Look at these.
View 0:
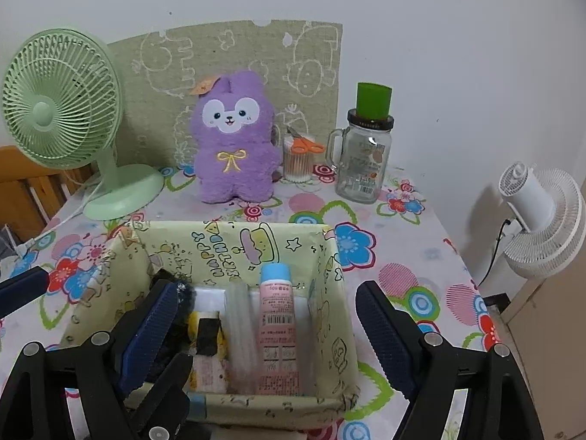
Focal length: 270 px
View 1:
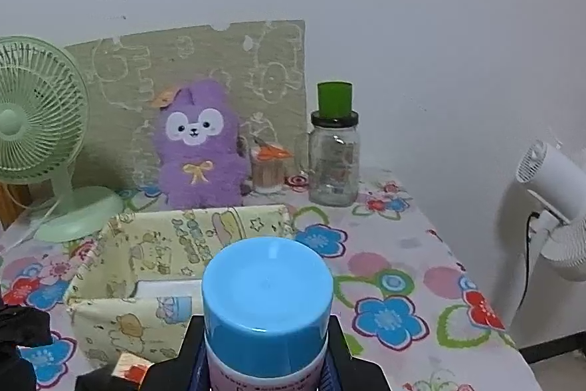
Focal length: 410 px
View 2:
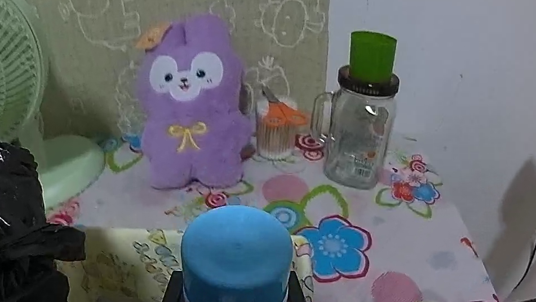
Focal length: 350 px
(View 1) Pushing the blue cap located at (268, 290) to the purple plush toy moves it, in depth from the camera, farther
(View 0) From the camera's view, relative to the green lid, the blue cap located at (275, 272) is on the left.
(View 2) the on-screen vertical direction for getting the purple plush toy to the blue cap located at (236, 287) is down
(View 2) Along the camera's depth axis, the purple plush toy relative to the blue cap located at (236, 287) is farther.
